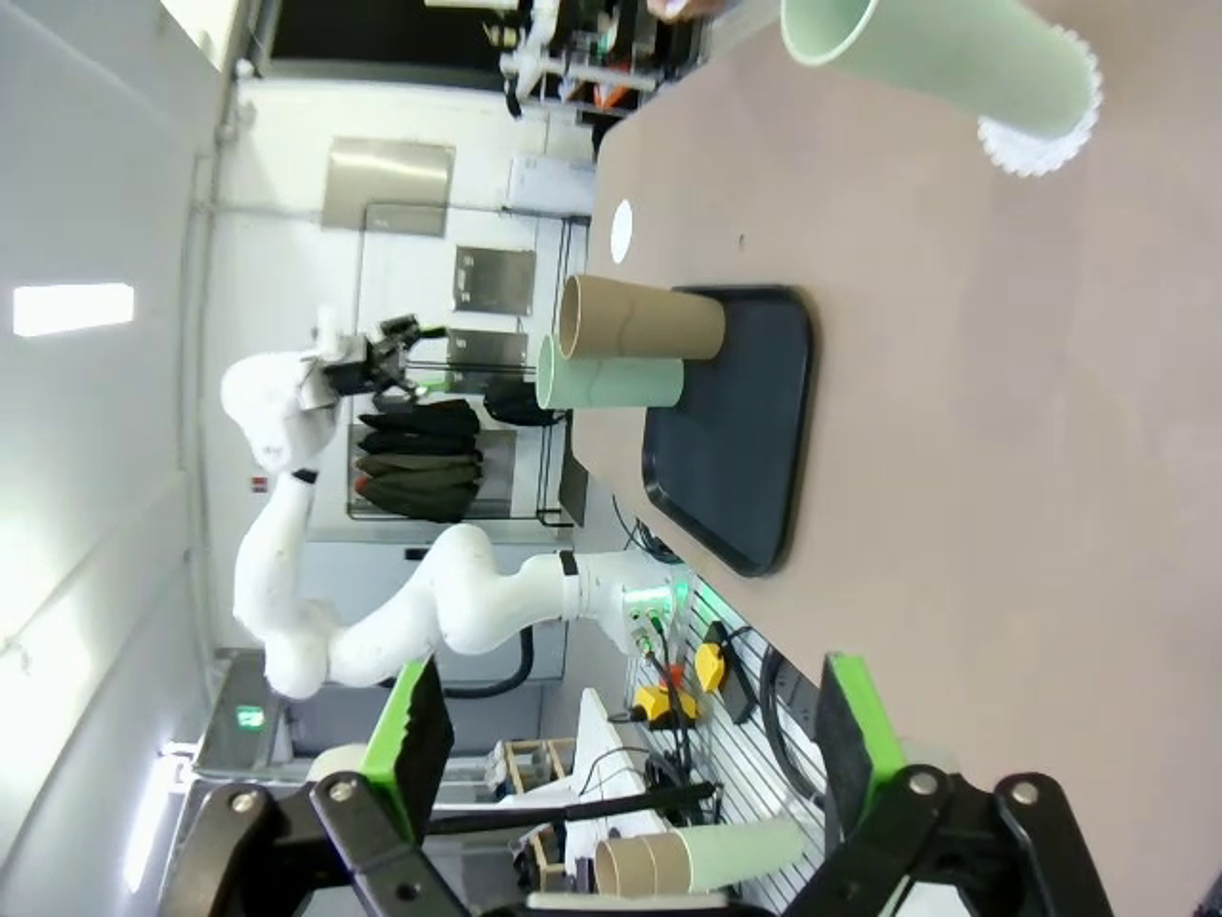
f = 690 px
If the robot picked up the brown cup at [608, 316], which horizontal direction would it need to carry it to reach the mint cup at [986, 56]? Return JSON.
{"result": "right"}

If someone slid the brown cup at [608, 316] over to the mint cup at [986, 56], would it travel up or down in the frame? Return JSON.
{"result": "up"}

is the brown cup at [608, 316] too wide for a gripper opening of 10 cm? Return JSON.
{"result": false}

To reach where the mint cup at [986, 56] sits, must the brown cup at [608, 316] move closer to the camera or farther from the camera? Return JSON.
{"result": "closer"}

